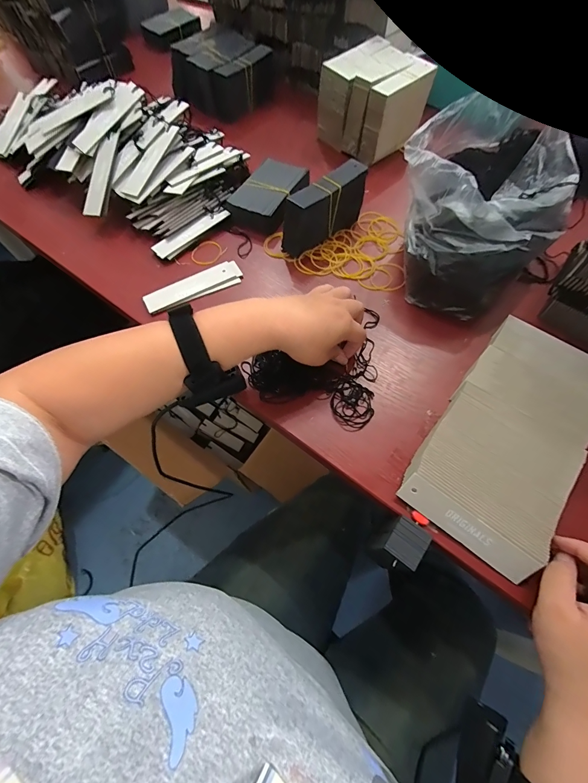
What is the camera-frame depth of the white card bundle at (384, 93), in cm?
58.0
